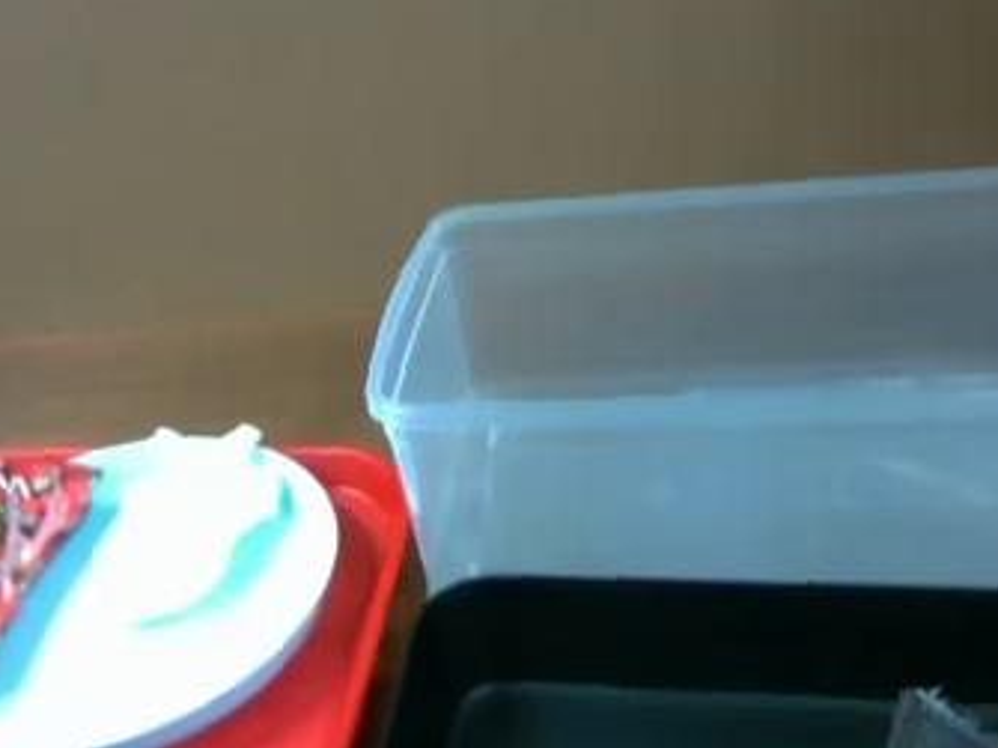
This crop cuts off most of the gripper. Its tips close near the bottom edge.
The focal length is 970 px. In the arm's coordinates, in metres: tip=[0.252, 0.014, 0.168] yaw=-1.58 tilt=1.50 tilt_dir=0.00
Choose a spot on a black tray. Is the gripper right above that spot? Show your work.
Black tray: pixel (784, 743)
Going straight down, the gripper lands: below the image
Gap right in the image ≈ 0.090 m
Gap up in the image ≈ 0.138 m
Image right, in the arm's axes = (cos(yaw), sin(yaw)) = (cos(-1.58), sin(-1.58)) = (-0.009, -1.000)
Image up, in the arm's axes = (-sin(yaw), cos(yaw)) = (1.000, -0.009)
Move = gap right × image right + gap up × image up = 0.090 × (-0.009, -1.000) + 0.138 × (1.000, -0.009) = (0.137, -0.091) m
Target = tip + move = (0.252, 0.014) + (0.137, -0.091) = (0.389, -0.077) m
Distance to move = √(0.137² + (-0.091)²) = 0.164 m
Lined up (within 0.02 m)? 0.164 ≥ 0.02, so no
